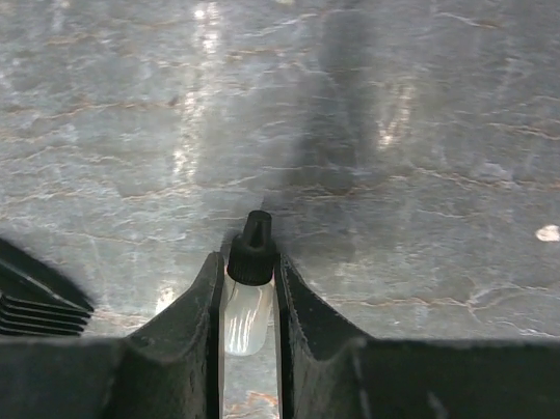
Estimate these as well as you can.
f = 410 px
point column 191, row 343 depth from viewpoint (cm): 7
closest to lens, point column 86, row 180 or point column 259, row 71: point column 259, row 71
point column 526, row 199 depth estimate (cm): 13
depth of point column 186, row 301 (cm): 10
distance from camera to point column 155, row 150 (cm): 14
point column 43, row 223 observed depth (cm): 16
Distance (point column 186, row 301, point column 191, row 343) (cm): 3
